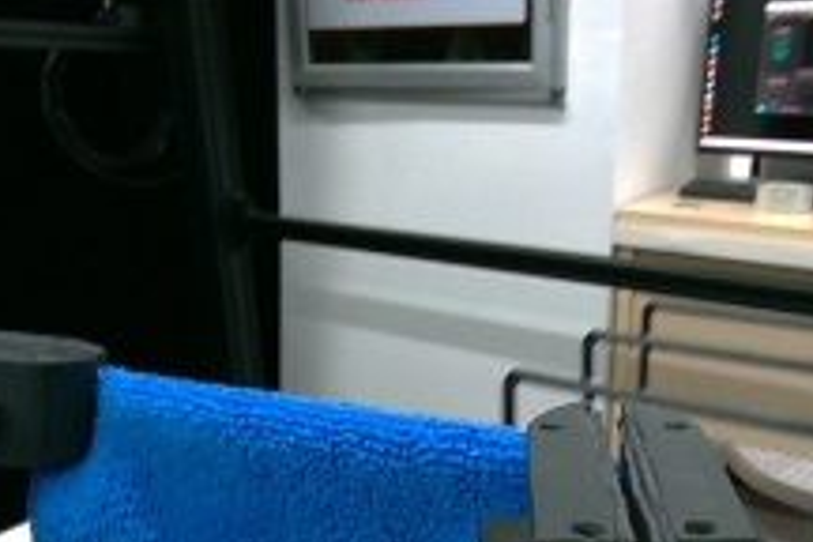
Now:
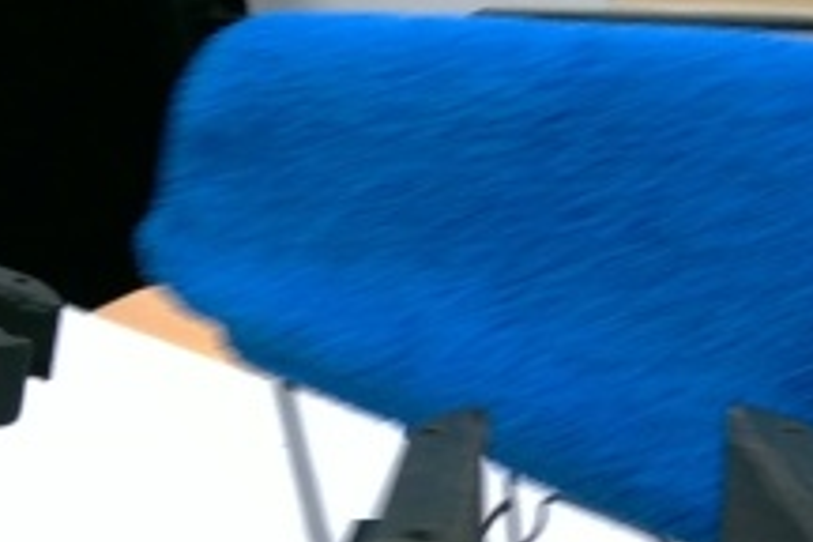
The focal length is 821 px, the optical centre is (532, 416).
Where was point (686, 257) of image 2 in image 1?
moved
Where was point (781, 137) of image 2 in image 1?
moved
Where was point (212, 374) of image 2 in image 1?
out of view
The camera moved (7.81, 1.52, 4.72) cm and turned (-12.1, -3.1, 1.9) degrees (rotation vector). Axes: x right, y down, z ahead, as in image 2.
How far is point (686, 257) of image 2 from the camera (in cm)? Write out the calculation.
In image 1: it moved, so can't triangulate
Depth by eye ≈ 13.3 cm
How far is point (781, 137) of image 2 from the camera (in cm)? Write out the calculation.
In image 1: it moved, so can't triangulate
Depth by eye ≈ 12.5 cm
